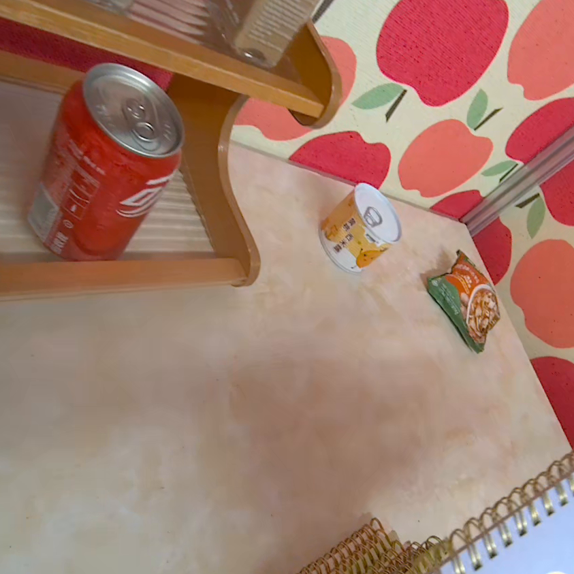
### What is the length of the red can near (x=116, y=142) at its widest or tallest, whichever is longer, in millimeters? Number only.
114

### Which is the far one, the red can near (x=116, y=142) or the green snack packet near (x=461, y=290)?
green snack packet

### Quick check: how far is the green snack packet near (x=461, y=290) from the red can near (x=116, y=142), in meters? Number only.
0.508

